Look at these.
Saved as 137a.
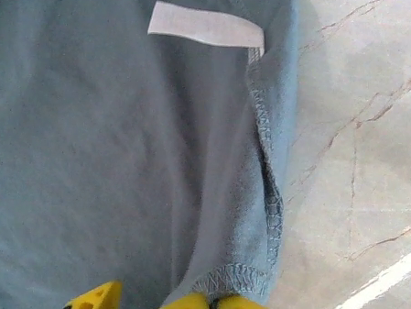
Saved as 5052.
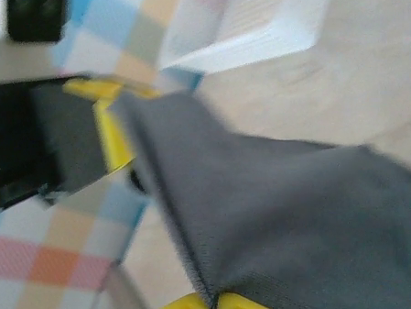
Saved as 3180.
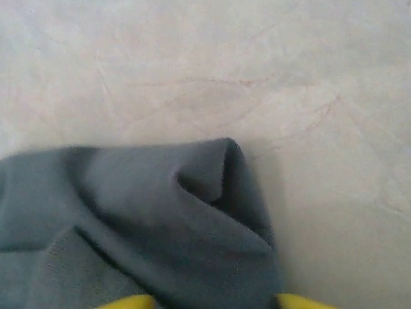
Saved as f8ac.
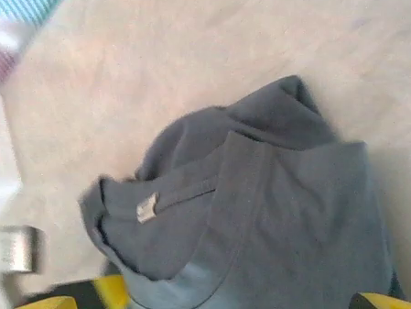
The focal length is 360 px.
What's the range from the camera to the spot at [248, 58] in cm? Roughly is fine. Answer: 28
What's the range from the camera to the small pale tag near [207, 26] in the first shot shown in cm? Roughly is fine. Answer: 22
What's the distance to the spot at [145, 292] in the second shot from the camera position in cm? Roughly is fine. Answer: 65
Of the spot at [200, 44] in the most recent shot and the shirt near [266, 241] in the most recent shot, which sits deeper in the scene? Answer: spot at [200, 44] in the most recent shot
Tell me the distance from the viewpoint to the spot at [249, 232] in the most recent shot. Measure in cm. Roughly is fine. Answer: 22
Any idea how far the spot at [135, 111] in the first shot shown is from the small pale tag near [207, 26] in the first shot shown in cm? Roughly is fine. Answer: 8
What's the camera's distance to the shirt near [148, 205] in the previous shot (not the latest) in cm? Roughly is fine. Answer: 11
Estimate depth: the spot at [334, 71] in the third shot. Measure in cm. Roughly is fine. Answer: 10
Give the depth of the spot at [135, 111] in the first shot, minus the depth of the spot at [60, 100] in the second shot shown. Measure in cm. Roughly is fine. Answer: 7
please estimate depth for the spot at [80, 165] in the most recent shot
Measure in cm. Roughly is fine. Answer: 45
